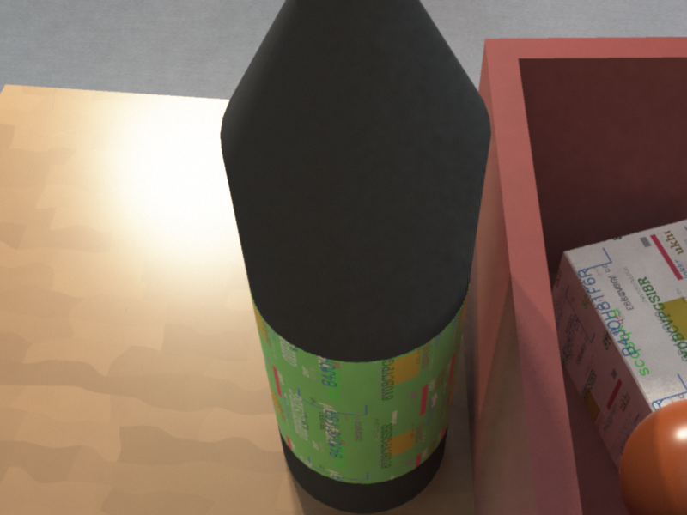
Please report the distance between the lens and the point at x=609, y=327. A rough figure will do.

42 cm

Assess if the point at x=100, y=268 is at a larger distance from the camera than the point at x=441, y=95.

yes

What depth would a depth sensor at the camera report for the point at x=570, y=5? A rough figure will do.

206 cm

The point at x=100, y=268 is how far from the point at x=612, y=433? A rough figure will do.

31 cm

Need depth of the point at x=125, y=119 from the camera. A rough figure will do.

62 cm

Give the depth of the point at x=286, y=284 relative to the camera. A rough figure will do.

29 cm

